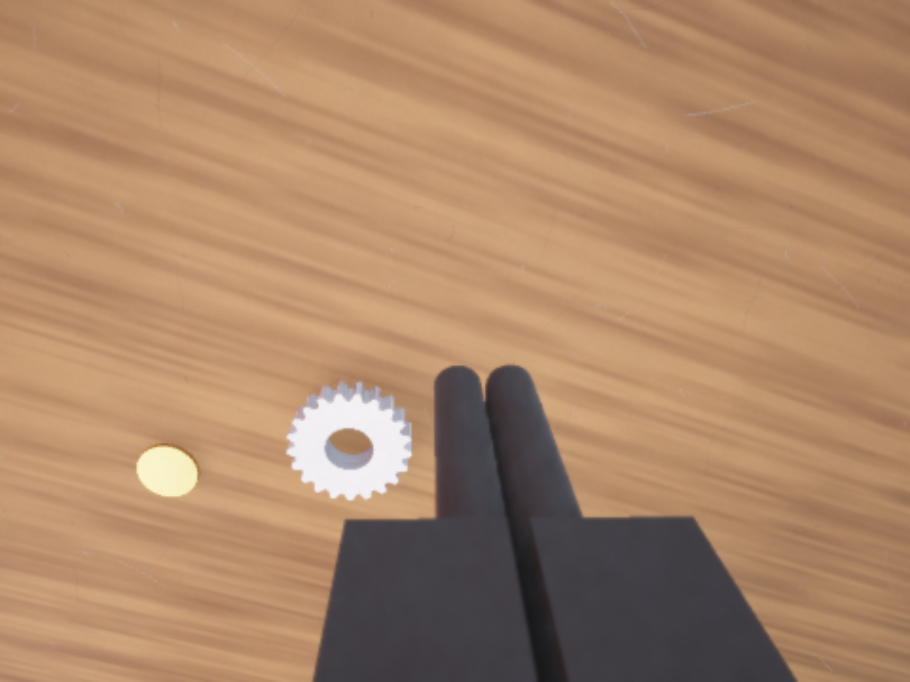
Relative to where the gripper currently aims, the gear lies 4.0 centimetres to the left and 5.0 centimetres down.
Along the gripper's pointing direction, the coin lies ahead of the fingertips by 5.7 centimetres.
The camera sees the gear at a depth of 18.9 centimetres.
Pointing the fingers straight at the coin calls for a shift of 9.7 centimetres to the left and 5.5 centimetres down.
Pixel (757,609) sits 17.9 centimetres from the gripper's fingertips.
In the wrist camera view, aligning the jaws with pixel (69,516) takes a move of 13.6 centimetres to the left and 7.5 centimetres down.
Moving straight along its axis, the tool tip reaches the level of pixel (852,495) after 6.4 centimetres.
